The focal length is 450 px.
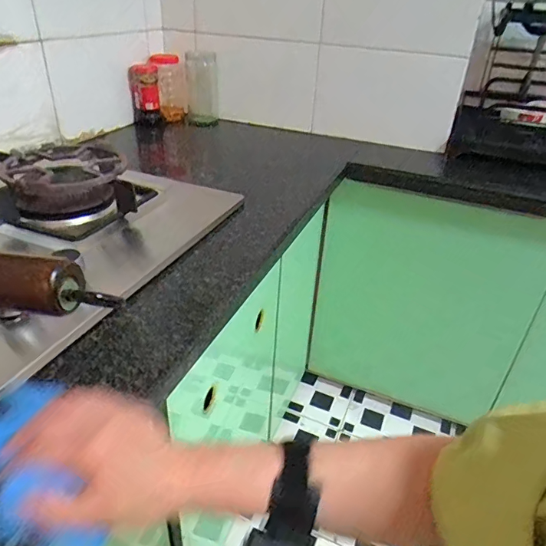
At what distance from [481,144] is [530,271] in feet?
1.258

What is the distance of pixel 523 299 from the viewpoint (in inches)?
53.43

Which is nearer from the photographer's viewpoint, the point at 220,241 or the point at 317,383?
the point at 220,241

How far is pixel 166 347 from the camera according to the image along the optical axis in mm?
461

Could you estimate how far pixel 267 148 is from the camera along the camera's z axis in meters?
1.236

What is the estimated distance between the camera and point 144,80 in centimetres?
108.1

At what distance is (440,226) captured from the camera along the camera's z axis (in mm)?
1138

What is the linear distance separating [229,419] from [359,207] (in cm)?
72.3

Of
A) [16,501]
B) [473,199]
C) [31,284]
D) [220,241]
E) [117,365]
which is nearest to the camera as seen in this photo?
[31,284]

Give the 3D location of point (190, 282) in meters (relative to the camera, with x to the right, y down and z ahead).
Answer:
(-0.103, 0.012, 0.562)

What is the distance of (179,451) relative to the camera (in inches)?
14.05

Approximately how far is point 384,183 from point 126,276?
61.8 centimetres

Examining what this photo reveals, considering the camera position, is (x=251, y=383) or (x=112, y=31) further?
(x=251, y=383)

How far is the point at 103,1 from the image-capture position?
101.9 cm

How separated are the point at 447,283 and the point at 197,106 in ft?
3.051

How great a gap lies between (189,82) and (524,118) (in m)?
0.823

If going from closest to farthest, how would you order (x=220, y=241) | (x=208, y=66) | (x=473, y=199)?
1. (x=220, y=241)
2. (x=473, y=199)
3. (x=208, y=66)

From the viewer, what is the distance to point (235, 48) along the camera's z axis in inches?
47.38

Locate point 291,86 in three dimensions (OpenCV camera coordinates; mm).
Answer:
(50, -501, 1200)

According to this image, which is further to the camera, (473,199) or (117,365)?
(473,199)

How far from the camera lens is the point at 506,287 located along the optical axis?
132.8cm

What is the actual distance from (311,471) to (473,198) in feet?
2.819

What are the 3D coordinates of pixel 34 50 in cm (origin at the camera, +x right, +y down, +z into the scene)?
(-45.8, -42.9, 86.2)
